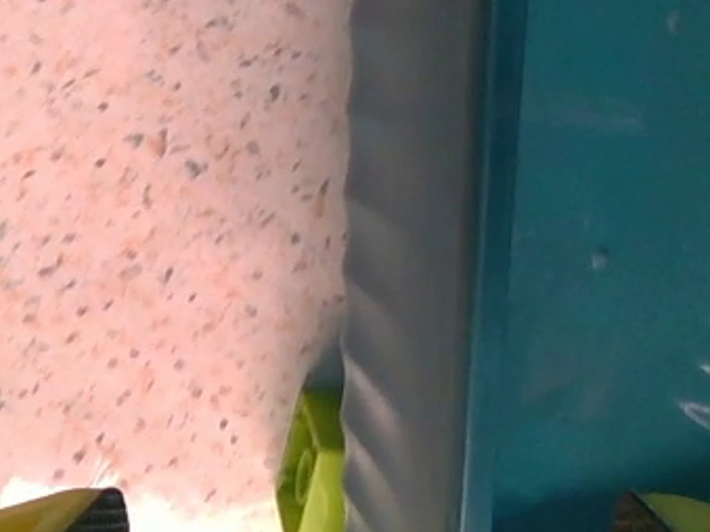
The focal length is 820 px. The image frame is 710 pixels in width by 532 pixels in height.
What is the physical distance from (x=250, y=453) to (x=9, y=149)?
0.096 meters

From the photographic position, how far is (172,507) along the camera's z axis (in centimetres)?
21.5

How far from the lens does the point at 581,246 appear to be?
0.680 ft

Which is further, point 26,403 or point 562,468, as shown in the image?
point 562,468

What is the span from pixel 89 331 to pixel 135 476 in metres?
0.041

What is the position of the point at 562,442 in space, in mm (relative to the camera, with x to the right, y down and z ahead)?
(56, 48, 222)

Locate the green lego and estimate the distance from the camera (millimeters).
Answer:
[313, 478], 186 millimeters

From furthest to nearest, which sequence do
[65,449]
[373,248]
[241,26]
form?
[65,449] → [241,26] → [373,248]

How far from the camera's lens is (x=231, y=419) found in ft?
0.692

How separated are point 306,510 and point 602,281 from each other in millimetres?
94

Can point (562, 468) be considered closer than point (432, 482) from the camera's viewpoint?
No

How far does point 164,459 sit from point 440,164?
134 millimetres

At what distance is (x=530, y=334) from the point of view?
0.688 feet

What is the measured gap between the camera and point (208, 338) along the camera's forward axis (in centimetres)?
20.3

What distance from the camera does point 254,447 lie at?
0.215 meters

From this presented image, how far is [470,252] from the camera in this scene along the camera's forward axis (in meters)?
0.102

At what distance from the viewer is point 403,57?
0.393 feet

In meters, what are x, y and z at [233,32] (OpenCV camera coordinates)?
(-0.027, -0.053, 0.183)
